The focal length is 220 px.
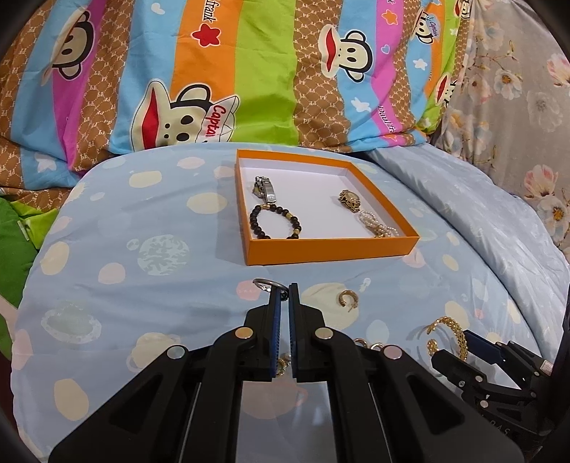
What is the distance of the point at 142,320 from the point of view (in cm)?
13.2

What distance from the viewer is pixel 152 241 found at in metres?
0.191

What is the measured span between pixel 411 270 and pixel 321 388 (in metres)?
0.178

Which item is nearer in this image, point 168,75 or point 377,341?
point 377,341

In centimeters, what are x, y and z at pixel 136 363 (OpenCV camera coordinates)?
(-10.1, 9.0, 10.6)

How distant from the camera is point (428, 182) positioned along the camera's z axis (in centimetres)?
41.4

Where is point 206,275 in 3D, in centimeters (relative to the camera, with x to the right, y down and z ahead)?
(-6.7, 3.7, 17.8)

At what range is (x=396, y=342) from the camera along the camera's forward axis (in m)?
0.158

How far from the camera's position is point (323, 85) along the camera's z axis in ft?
1.550

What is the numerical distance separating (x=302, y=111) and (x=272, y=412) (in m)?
0.536

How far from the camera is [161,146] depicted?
13.68 inches

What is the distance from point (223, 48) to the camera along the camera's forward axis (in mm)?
336

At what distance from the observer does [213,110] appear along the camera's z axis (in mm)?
371

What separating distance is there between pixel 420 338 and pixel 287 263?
15.0 cm

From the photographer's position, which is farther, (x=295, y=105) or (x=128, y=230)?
(x=295, y=105)

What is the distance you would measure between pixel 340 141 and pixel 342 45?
32.2 cm

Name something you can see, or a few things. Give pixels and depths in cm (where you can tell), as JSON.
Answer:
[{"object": "orange box", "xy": [330, 246], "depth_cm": 20.3}, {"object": "beaded bracelet", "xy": [275, 223]}, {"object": "silver ring", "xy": [268, 284]}, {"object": "blue bedspread", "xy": [114, 258], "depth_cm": 16.3}, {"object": "gold bangle", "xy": [451, 333]}]

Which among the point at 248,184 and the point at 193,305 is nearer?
the point at 193,305
